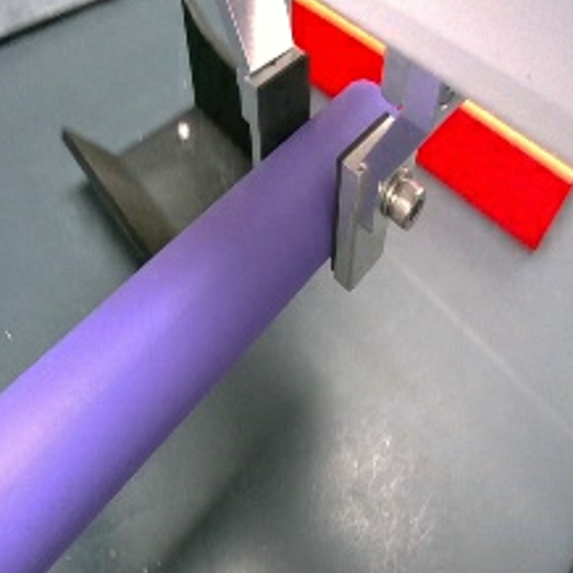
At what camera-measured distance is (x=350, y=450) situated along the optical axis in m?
0.211

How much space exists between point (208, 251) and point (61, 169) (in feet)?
0.808

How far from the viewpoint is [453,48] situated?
5.5 centimetres

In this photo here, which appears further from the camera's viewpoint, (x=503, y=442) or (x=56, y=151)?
(x=56, y=151)

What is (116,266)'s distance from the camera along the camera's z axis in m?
0.263

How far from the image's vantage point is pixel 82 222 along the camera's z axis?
0.919 feet

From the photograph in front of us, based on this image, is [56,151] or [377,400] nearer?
[377,400]

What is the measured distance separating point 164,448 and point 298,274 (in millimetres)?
126

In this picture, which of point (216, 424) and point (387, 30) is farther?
point (216, 424)

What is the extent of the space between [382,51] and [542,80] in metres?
0.270

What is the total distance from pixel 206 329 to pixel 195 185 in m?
0.195

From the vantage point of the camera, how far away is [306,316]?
24.8cm

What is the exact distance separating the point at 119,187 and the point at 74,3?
0.230 meters

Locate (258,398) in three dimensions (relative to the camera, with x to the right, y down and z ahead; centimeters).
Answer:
(-1.5, 4.6, 22.4)

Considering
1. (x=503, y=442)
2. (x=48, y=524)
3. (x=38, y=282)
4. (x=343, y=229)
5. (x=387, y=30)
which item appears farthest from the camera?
(x=38, y=282)

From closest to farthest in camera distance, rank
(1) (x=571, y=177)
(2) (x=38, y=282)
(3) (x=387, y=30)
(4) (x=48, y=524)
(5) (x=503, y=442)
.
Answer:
(3) (x=387, y=30), (4) (x=48, y=524), (5) (x=503, y=442), (1) (x=571, y=177), (2) (x=38, y=282)

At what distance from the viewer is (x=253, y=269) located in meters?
0.113

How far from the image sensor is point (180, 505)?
19.7 centimetres

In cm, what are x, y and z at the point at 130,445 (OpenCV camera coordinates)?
(-3.8, 2.9, 10.1)

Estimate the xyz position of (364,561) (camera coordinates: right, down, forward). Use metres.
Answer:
(0.036, 0.096, 0.186)

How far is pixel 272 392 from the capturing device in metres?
0.225

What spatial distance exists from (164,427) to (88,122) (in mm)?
283

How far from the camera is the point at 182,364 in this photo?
10.5 cm
